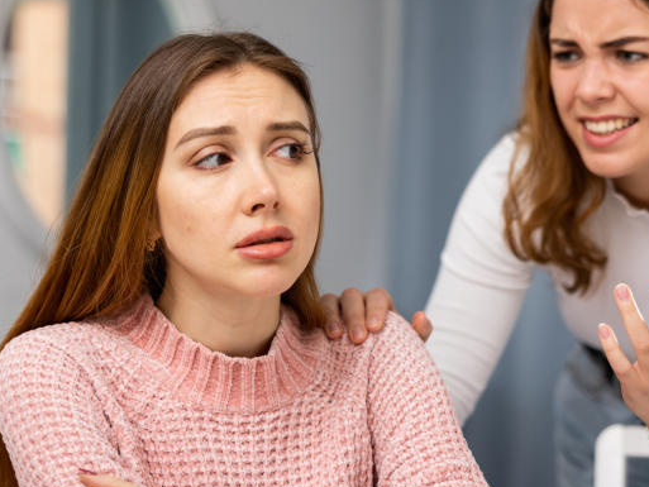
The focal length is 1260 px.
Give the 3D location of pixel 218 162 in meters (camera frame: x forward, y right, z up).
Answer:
(1.24, -0.10, 0.08)

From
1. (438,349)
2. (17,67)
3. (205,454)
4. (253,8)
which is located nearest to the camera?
(205,454)

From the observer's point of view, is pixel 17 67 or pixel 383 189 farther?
pixel 383 189

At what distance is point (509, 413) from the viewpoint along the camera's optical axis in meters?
3.70

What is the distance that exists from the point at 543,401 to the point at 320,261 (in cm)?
77

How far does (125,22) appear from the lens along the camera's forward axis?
319 cm

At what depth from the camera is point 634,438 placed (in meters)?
1.51

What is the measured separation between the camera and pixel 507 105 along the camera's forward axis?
3789mm

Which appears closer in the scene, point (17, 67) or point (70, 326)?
point (70, 326)

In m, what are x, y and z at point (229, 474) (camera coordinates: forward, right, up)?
(1.20, -0.09, -0.22)

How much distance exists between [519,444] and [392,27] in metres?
1.41

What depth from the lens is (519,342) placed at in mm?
3682

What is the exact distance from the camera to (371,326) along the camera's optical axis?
1.37 meters

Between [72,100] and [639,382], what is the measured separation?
81.3 inches

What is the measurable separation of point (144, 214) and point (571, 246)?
2.20 ft

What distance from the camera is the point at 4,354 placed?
1.19 meters

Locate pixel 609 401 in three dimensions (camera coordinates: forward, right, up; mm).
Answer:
(1887, 431, -240)

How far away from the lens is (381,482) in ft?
4.12

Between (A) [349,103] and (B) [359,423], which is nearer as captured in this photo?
(B) [359,423]

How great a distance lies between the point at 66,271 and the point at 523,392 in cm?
257

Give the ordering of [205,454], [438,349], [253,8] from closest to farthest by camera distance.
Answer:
[205,454], [438,349], [253,8]

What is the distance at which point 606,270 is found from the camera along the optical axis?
1.72 m

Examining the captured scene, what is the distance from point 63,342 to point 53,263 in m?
0.10
